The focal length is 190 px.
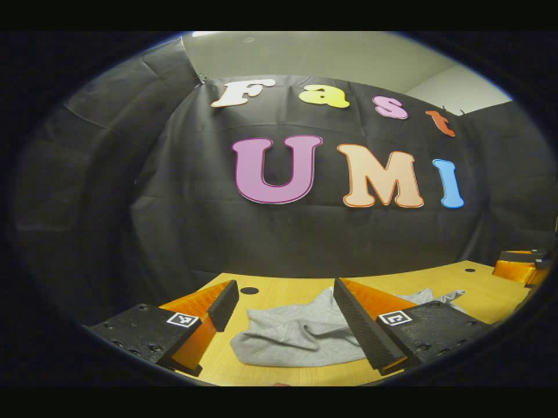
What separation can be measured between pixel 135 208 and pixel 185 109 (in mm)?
497

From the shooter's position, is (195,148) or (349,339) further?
(195,148)

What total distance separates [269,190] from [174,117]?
55.3 centimetres

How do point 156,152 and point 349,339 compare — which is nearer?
point 349,339

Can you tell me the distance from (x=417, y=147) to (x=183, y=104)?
1011 millimetres

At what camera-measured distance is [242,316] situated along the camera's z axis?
1.170 feet

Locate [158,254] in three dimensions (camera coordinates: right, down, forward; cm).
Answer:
(-44.5, 18.7, 56.4)

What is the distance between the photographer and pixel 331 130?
582mm

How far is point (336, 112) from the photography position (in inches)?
23.14

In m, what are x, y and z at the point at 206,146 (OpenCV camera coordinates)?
(-0.257, -0.250, 0.589)

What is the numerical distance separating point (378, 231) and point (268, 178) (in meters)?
0.42

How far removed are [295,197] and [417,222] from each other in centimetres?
47.4

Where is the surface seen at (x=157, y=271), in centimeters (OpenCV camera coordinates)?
(-46.6, 26.4, 55.9)

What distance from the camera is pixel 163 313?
0.212ft

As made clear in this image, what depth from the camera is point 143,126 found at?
48.4 centimetres

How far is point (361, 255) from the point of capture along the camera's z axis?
567mm

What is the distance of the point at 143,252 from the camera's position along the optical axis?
558 millimetres

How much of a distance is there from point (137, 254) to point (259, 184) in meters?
0.57

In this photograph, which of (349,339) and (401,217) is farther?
(401,217)

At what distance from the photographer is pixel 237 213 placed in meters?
0.58

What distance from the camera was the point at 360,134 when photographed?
58.1cm
